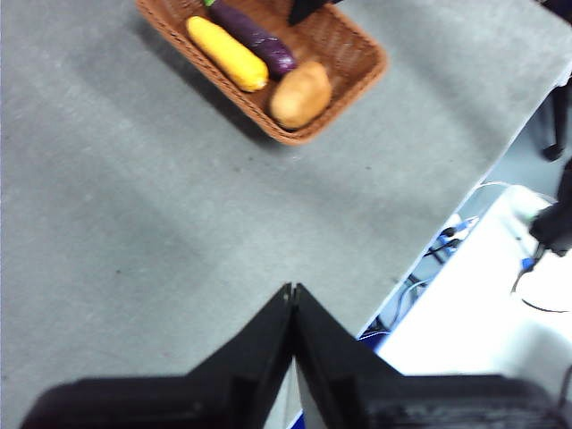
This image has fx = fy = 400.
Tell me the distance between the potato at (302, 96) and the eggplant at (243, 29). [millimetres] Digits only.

135

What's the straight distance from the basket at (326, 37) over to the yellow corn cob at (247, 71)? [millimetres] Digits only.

127

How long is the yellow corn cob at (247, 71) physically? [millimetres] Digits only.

137

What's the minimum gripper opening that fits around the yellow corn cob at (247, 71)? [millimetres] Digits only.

40

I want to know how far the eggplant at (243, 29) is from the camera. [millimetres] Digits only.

553

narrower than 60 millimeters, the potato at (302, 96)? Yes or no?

no

